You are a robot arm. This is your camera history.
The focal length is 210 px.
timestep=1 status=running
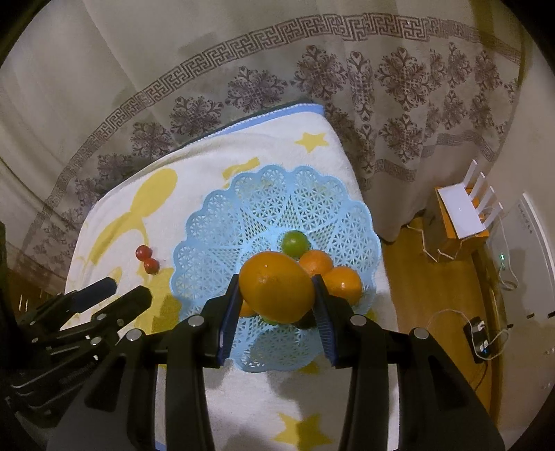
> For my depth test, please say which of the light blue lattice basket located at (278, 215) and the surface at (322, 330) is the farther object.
Looks like the light blue lattice basket located at (278, 215).
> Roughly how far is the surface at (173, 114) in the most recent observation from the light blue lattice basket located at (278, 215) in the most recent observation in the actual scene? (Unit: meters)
It comes to 0.383 m.
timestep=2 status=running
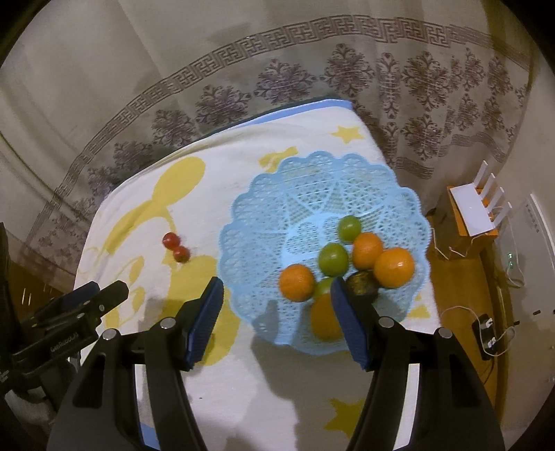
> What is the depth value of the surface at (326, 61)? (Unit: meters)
Depth: 0.344 m.
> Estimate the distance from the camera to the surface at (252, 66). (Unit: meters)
Approximately 0.360 m.
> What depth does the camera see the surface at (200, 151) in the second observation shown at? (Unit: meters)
I'd estimate 0.450 m.
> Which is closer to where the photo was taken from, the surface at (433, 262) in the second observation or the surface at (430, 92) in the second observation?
The surface at (430, 92) in the second observation is closest.
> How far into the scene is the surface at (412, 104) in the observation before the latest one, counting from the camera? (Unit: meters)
The surface at (412, 104) in the observation before the latest one sits about 0.322 m away.
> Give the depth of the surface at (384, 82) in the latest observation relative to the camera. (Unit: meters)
Close to 0.295 m.
